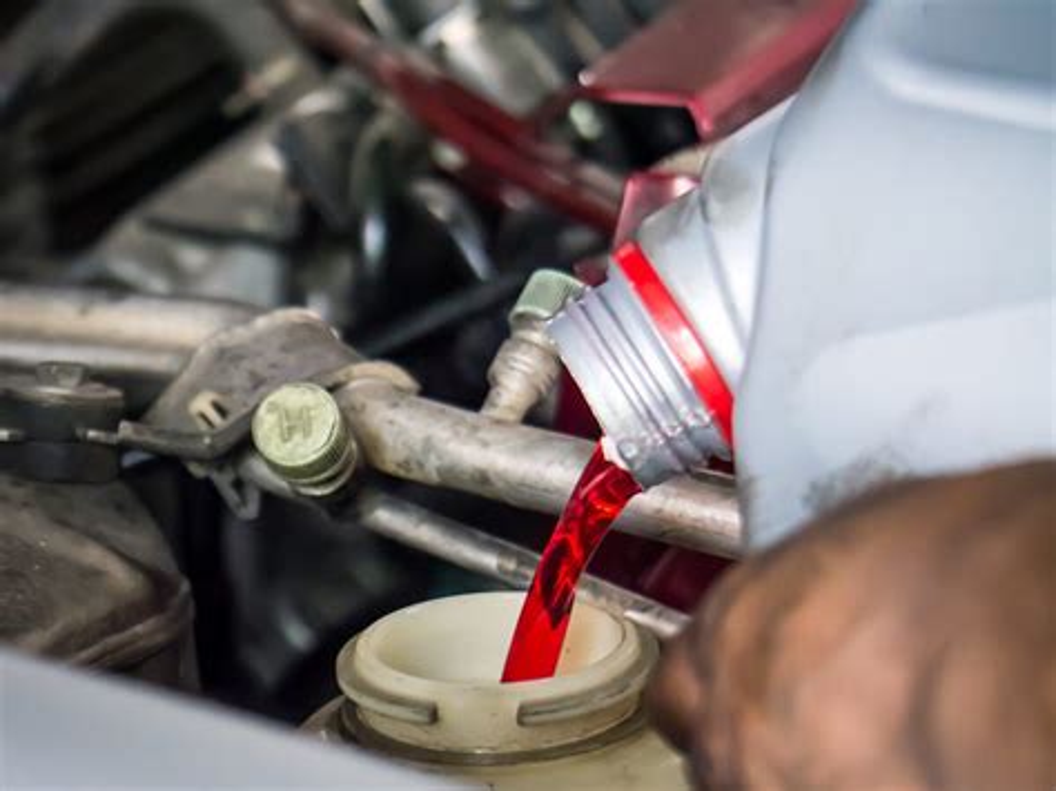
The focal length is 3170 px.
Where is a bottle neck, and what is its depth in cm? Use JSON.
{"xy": [638, 379], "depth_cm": 56.8}
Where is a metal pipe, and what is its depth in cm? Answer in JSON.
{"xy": [524, 464], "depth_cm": 67.0}
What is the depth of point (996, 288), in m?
0.53
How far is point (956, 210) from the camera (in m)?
0.53
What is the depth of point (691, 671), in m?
0.50
